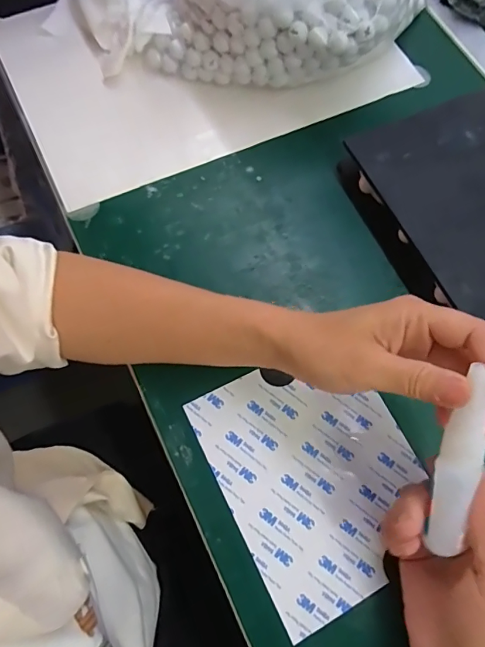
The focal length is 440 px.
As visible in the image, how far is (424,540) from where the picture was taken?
23.5 centimetres

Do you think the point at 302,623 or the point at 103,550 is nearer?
the point at 302,623

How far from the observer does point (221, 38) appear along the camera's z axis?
0.41m

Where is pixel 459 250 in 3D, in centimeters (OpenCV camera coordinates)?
(17.0, -5.6, 32.7)

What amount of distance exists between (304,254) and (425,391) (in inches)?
7.58

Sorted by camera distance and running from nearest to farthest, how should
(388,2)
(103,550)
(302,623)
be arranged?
(302,623), (388,2), (103,550)

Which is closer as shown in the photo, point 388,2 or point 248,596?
point 248,596

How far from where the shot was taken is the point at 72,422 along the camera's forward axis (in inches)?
23.02

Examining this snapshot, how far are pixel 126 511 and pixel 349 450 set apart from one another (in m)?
0.26

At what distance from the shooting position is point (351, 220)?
399 mm

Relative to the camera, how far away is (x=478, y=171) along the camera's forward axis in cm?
36.5

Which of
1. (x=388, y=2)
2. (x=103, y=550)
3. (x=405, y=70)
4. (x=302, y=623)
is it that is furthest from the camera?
(x=405, y=70)

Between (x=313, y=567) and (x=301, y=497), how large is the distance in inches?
1.75

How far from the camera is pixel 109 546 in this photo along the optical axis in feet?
1.39

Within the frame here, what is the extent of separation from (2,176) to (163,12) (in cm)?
59.0

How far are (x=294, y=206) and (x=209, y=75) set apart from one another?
0.530ft

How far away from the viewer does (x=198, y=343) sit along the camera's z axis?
30.6cm

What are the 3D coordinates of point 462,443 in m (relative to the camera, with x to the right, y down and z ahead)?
(0.114, 0.062, 0.215)

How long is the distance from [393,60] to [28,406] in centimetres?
57.7

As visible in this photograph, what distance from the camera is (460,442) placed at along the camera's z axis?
215 millimetres

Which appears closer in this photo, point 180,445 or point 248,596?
point 248,596

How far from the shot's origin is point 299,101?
0.45m

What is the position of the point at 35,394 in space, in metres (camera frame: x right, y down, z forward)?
(-0.248, 0.089, 0.581)
